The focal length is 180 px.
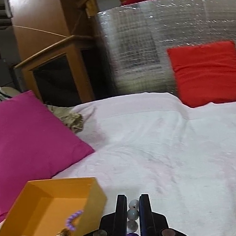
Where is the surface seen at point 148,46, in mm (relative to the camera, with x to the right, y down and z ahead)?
(171, -440, 998)

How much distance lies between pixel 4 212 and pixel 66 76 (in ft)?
2.567

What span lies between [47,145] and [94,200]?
0.932 ft

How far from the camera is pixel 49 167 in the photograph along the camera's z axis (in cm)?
47.5

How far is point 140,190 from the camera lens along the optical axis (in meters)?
0.338

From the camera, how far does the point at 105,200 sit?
0.326 metres

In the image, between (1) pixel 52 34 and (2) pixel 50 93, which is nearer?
(1) pixel 52 34

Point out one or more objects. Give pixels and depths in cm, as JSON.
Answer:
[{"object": "orange box", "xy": [61, 187], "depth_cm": 35.3}]

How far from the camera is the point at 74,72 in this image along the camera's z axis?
0.949 m

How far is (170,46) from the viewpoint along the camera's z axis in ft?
3.159

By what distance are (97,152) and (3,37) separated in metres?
5.298

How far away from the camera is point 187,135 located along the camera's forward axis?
495 mm

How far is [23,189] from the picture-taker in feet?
1.150

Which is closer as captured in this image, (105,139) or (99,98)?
(105,139)

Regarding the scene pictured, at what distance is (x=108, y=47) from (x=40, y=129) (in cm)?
73.1

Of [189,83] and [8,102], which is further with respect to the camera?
[189,83]

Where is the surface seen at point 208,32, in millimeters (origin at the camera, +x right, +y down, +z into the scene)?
(505, -533, 857)

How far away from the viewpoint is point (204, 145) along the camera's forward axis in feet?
1.373
